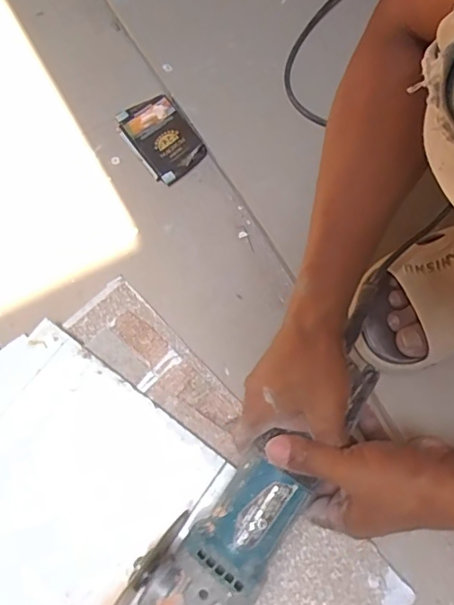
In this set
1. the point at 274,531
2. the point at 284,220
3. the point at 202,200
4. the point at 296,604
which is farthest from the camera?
the point at 284,220

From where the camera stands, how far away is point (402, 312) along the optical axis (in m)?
0.482

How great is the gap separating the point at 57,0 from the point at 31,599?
0.670 m

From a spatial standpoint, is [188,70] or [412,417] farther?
[188,70]

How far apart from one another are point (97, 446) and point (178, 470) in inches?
2.94

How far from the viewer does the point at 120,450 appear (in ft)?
1.541

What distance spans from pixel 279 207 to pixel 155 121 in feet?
0.586

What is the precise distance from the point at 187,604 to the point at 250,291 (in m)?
0.282

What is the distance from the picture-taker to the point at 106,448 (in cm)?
47.1

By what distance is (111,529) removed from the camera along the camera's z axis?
17.96 inches

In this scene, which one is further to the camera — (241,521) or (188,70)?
(188,70)

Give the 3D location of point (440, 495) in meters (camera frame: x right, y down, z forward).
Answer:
(0.132, 0.118, 0.330)

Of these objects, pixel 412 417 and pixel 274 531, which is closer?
pixel 274 531

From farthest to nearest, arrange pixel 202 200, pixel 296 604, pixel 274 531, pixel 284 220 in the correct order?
pixel 284 220 → pixel 202 200 → pixel 296 604 → pixel 274 531

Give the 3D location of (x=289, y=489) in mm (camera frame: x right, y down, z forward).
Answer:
(46, 134, 388)

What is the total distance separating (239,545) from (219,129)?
0.429 meters

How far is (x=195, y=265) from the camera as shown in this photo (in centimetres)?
55.6

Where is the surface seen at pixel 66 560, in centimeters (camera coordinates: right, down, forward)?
(-13.3, 21.3, 45.2)

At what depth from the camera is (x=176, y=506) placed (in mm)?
466

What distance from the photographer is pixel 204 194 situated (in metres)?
0.574

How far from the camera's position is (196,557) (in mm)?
381

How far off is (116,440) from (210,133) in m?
0.350

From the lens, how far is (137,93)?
601 mm
